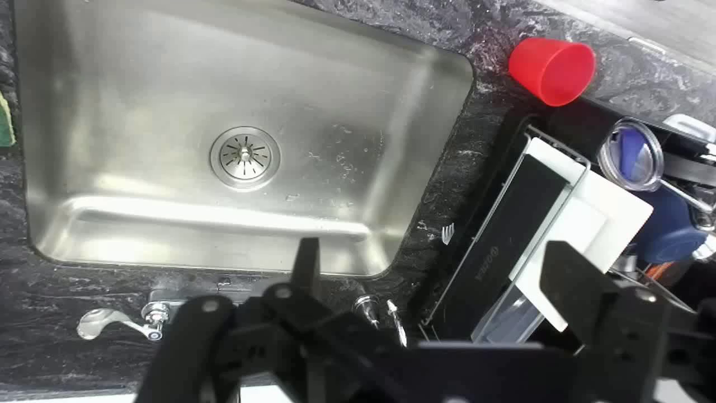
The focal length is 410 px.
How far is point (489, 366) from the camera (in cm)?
8.9
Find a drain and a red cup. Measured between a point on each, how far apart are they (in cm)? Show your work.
Drain: pixel (244, 155), depth ≈ 70.2 cm
Red cup: pixel (552, 65), depth ≈ 53.3 cm
Gap across the image ≈ 45.7 cm
Depth gap = 70.2 - 53.3 = 16.9 cm
Distance = √(gap across the image² + depth gap²) = √(45.7² + 16.9²) = 48.7 cm
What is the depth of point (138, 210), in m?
0.69
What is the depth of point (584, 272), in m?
0.13
